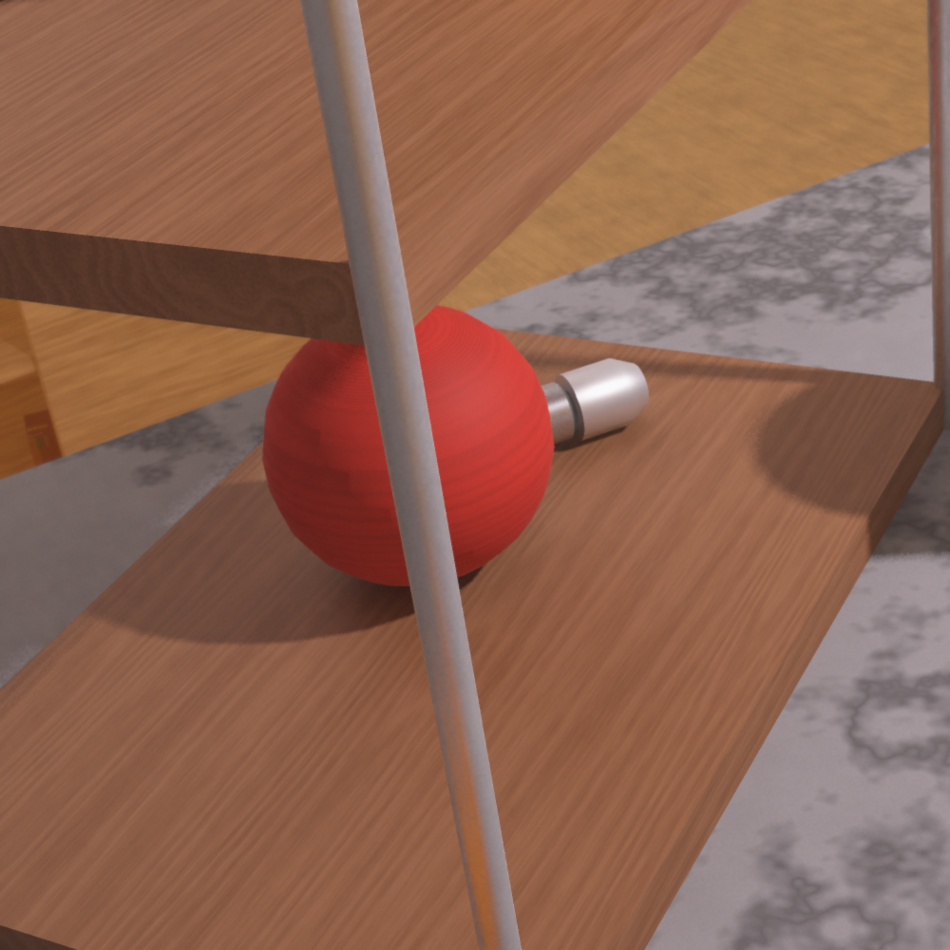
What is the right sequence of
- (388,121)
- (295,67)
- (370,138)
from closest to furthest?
(370,138)
(388,121)
(295,67)

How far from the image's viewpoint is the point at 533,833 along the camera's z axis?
0.47 m

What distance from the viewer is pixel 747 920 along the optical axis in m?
0.46

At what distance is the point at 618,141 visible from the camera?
3.21m

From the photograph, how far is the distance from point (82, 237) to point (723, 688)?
0.24 metres

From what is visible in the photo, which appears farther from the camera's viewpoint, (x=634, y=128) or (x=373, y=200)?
(x=634, y=128)

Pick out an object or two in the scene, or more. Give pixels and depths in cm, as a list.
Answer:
- plug [596,399]: 61.0 cm

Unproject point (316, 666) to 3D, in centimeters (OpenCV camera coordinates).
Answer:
(-4.3, 5.2, 54.1)

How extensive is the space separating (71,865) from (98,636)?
0.10m

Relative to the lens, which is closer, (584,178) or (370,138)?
(370,138)

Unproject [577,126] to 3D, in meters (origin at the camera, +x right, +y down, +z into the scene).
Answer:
(0.019, -0.064, 0.364)

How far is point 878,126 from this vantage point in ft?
10.23

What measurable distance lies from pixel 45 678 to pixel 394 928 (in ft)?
0.50

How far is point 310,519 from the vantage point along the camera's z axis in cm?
53.7

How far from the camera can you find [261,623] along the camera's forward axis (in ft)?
1.84

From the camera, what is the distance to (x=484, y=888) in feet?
1.22

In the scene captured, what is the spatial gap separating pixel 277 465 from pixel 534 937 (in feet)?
0.52

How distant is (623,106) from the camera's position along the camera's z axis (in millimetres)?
380
